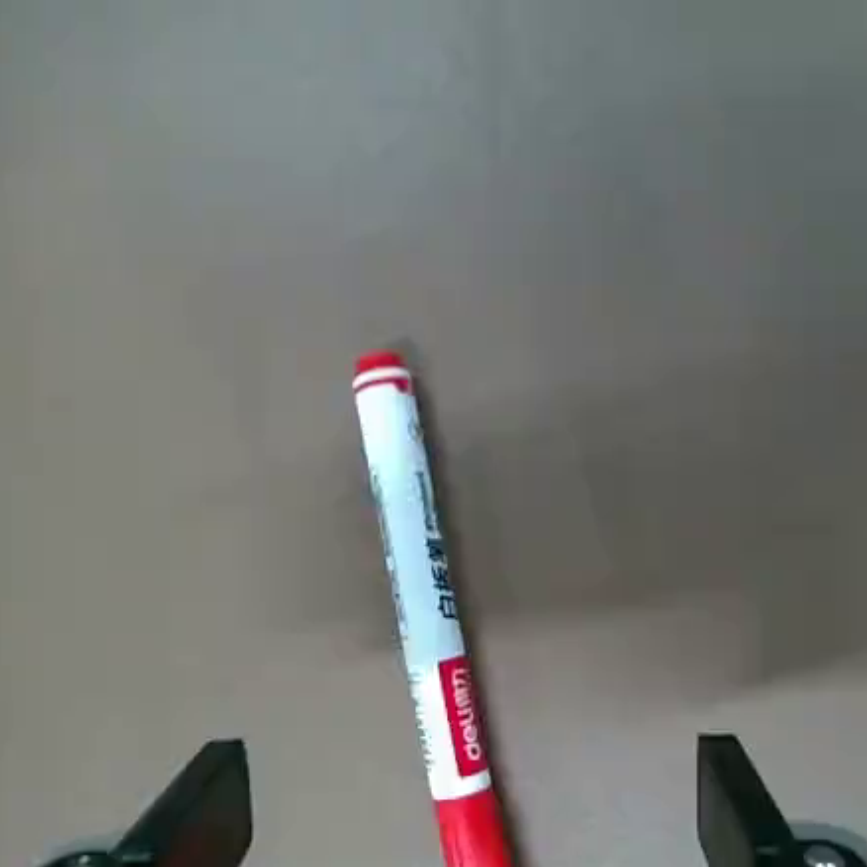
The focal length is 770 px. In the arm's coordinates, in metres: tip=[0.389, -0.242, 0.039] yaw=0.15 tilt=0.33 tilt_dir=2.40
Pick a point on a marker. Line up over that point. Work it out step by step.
Marker: at (424, 634)
Where the gripper would land: (519, 715)
Error right in the picture ≈ -0.021 m
Error up in the picture ≈ 0.020 m
Picture right, in the arm's axes = (cos(yaw), sin(yaw)) = (cos(0.15), sin(0.15)) = (0.989, 0.149)
Picture up, in the arm's axes = (-sin(yaw), cos(yaw)) = (-0.149, 0.989)
Move = error right × picture right + error up × picture up = -0.021 × (0.989, 0.149) + 0.020 × (-0.149, 0.989) = (-0.024, 0.017) m
Target = tip + move = (0.389, -0.242) + (-0.024, 0.017) = (0.365, -0.225) m
Distance to move = √((-0.024)² + 0.017²) = 0.029 m
Lined up before moving (within 0.02 m)? 0.029 ≥ 0.02, so no
